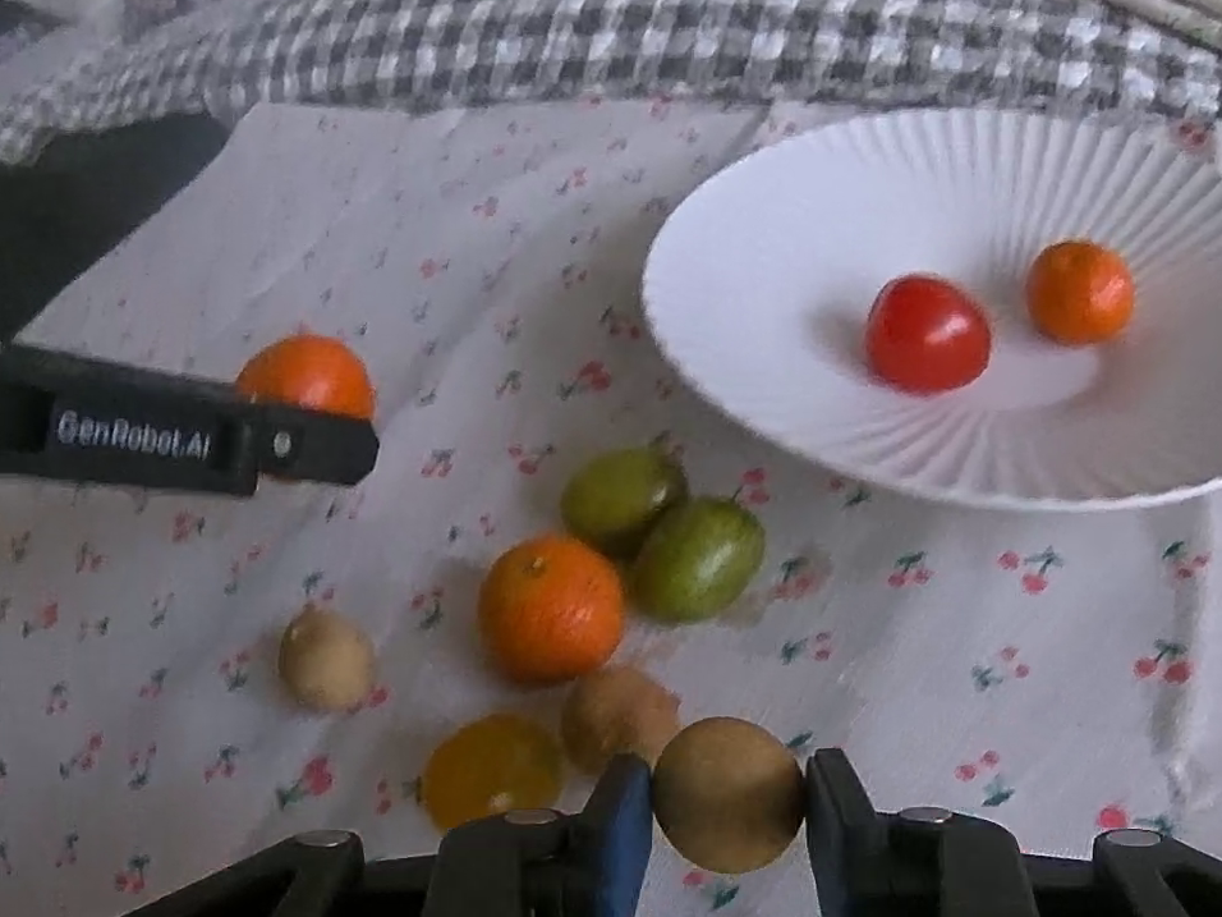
closer: the small orange at pixel (552, 599) or the white ribbed plate at pixel (766, 275):
small orange
farther item, the brown round fruit at pixel (730, 783) vs the tomato at pixel (928, 333):
tomato
true width of the tomato at pixel (928, 333) (inches):
1.4
the small orange at pixel (552, 599) real width (inches):
1.4
